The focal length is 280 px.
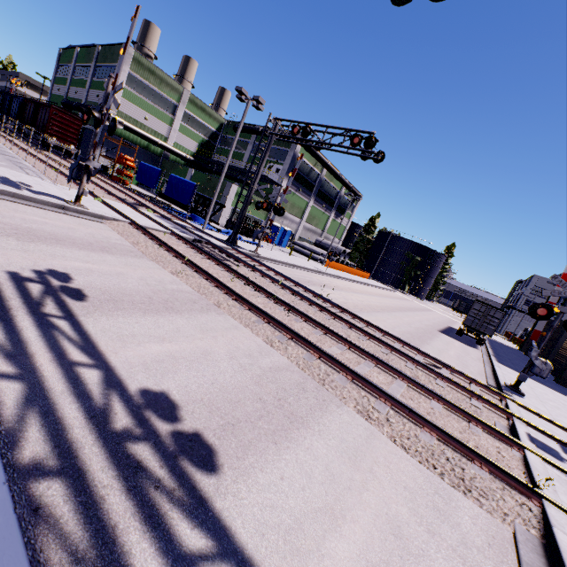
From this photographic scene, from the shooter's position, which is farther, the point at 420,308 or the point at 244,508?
the point at 420,308

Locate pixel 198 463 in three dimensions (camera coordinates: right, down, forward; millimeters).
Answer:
(-925, 1971, 3100)

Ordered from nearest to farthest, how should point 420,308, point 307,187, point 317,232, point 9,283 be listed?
point 9,283 → point 420,308 → point 307,187 → point 317,232

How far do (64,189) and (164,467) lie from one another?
1614 centimetres

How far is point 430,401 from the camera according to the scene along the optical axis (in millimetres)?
7297

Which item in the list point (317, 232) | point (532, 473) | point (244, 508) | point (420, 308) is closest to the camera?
point (244, 508)

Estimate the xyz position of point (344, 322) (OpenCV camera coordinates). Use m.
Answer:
(2.46, 1.56, 11.51)

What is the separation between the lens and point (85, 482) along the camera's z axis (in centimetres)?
248

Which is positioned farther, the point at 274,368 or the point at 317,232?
the point at 317,232

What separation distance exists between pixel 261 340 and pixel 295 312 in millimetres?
3209

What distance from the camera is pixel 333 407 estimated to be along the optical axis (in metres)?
5.34

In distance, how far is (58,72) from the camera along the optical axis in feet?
153

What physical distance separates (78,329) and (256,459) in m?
3.39

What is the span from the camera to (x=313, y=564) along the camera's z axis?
102 inches

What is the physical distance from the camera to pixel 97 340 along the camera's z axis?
14.4ft

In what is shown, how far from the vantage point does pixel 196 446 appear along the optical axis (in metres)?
3.29

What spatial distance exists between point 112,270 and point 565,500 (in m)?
10.5

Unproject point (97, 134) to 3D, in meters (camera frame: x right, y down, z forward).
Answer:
(-7.14, -5.74, 10.91)

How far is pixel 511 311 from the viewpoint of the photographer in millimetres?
67875

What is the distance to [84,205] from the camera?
40.7 feet

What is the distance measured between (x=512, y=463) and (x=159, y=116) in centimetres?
4769

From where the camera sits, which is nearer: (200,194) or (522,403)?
(522,403)

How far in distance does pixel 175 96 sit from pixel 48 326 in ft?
149
